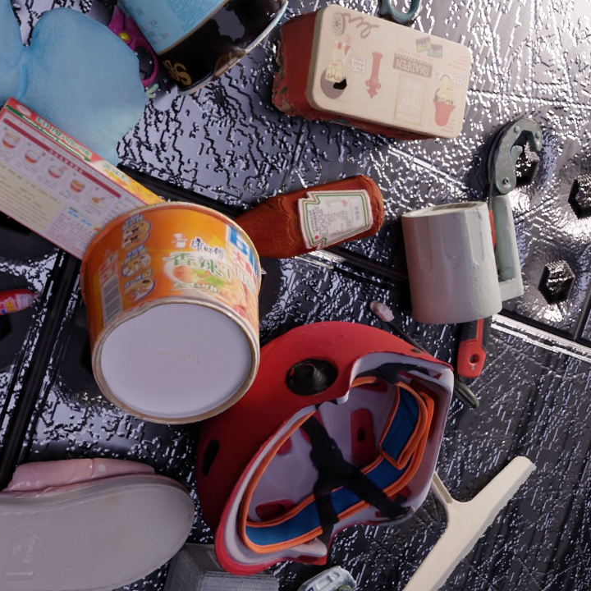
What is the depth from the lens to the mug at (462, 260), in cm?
72.8
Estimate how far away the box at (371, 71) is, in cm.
67.2
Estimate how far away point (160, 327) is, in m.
0.53
